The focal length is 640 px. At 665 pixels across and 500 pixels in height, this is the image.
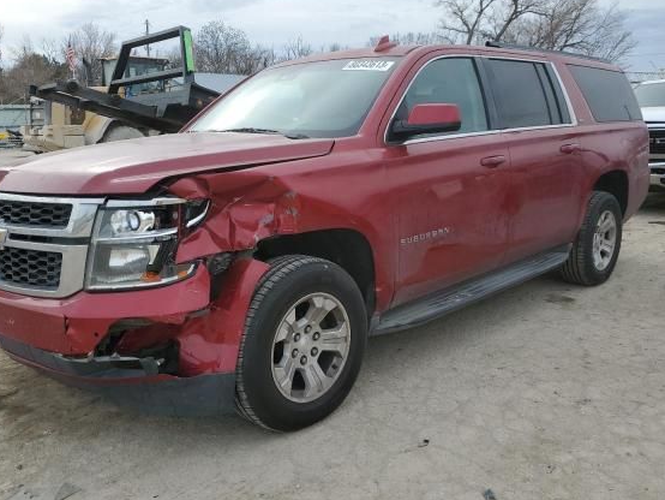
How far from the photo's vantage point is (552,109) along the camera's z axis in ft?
16.0

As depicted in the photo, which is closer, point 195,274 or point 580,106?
point 195,274

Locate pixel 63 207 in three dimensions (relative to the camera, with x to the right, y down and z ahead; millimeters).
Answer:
(-1115, -176, 2641)

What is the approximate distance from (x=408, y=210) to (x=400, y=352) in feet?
3.60

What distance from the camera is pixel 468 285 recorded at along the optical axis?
4.23 meters

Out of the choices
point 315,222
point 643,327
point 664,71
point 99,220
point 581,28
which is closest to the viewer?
point 99,220

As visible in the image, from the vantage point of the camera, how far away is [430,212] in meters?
3.66

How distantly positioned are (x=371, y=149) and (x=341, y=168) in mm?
274

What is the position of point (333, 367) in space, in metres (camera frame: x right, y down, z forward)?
(0.00, 0.59, 3.24)

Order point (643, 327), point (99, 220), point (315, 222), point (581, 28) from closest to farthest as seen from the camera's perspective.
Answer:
point (99, 220)
point (315, 222)
point (643, 327)
point (581, 28)

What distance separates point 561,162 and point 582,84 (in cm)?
101

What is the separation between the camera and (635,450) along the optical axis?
2.92 meters

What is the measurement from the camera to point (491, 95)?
14.1ft

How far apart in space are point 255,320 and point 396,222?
106cm

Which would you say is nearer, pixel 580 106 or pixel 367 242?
pixel 367 242

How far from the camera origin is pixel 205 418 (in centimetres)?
332

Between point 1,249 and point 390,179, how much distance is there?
1.93m

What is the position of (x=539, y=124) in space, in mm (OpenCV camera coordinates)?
(1514, -917, 4674)

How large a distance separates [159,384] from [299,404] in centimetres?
69

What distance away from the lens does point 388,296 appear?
3539mm

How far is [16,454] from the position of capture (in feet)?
9.82

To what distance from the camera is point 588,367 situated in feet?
12.7

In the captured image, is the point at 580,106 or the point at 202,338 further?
the point at 580,106
